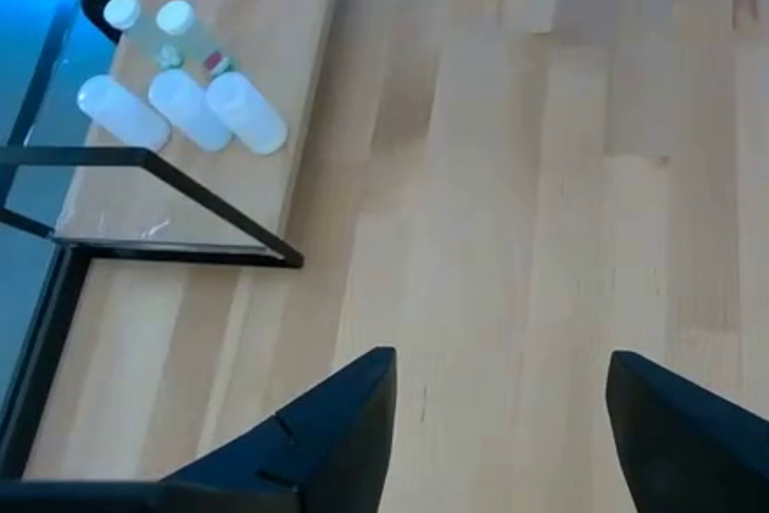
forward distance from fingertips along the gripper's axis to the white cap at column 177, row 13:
362 millimetres
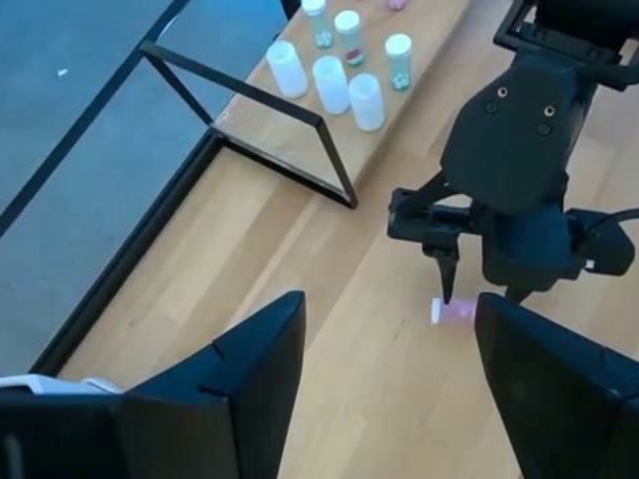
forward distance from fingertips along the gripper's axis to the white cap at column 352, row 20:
420 millimetres
